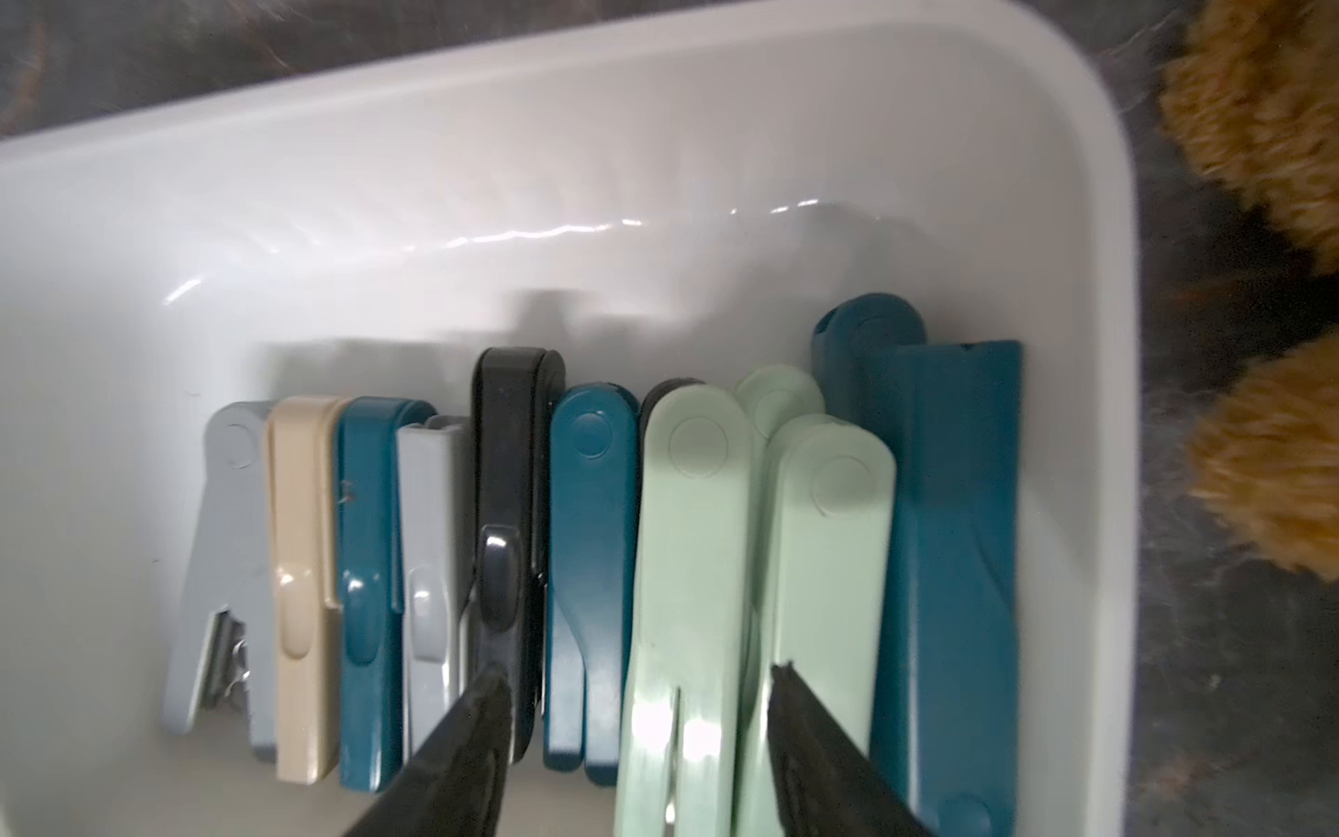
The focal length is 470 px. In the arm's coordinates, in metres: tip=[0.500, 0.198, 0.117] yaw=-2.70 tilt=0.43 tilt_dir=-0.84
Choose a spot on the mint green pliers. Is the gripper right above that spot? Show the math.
Mint green pliers: pixel (687, 543)
Where the gripper would land: (667, 594)
Offset right in the picture ≈ 0.006 m
Offset up in the picture ≈ 0.015 m
Picture right, in the arm's axes = (cos(yaw), sin(yaw)) = (cos(-2.70), sin(-2.70)) = (-0.904, -0.427)
Picture up, in the arm's axes = (-sin(yaw), cos(yaw)) = (0.427, -0.904)
Move = offset right × picture right + offset up × picture up = 0.006 × (-0.904, -0.427) + 0.015 × (0.427, -0.904) = (0.001, -0.016) m
Target = tip + move = (0.500, 0.198) + (0.001, -0.016) = (0.501, 0.182) m
Length of the move = √(0.001² + (-0.016)²) = 0.016 m
Lined up (within 0.02 m)? 0.016 < 0.02, so yes
